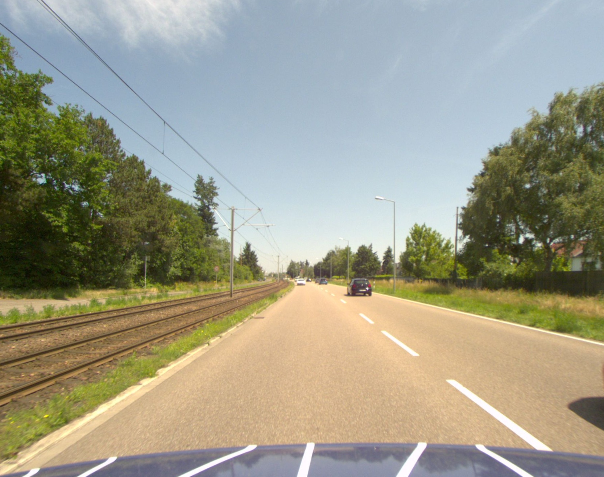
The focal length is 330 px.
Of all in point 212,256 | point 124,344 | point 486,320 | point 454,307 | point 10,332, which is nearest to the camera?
point 124,344

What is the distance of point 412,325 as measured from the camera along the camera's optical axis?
10711mm

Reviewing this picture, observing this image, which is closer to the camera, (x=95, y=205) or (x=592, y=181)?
(x=592, y=181)

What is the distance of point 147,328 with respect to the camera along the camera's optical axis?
10.8 m

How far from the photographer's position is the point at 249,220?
27354 millimetres

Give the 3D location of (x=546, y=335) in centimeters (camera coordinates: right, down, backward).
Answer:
(679, 269, -870)

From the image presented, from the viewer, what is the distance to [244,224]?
89.8 ft

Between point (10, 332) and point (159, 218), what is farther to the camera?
point (159, 218)

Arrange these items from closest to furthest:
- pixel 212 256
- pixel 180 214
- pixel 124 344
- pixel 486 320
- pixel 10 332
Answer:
1. pixel 124 344
2. pixel 10 332
3. pixel 486 320
4. pixel 180 214
5. pixel 212 256

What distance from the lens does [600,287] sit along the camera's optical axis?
65.2 feet

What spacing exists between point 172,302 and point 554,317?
66.0 feet

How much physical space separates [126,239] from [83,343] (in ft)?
86.2

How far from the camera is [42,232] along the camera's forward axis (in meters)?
27.6

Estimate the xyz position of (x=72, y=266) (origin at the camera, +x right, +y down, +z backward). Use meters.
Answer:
(-18.25, 2.34, -26.76)

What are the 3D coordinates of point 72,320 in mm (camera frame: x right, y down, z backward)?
(-8491, 3095, -12215)

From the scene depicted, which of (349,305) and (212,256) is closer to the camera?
(349,305)

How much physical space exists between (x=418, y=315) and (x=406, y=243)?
157ft

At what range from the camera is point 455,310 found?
48.9 ft

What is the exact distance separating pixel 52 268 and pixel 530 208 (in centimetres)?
3449

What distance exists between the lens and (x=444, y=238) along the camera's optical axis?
176 ft

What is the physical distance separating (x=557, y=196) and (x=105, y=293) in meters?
35.0

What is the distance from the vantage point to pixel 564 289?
74.7 ft

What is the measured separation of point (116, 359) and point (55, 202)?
21545 millimetres
